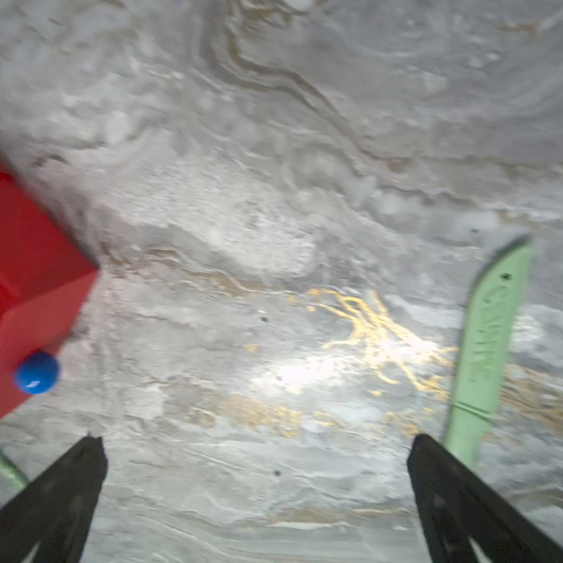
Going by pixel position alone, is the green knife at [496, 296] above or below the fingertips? above
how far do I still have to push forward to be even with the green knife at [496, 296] 70 millimeters
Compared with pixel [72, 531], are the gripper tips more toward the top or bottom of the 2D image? top
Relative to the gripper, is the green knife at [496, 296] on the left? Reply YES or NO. NO
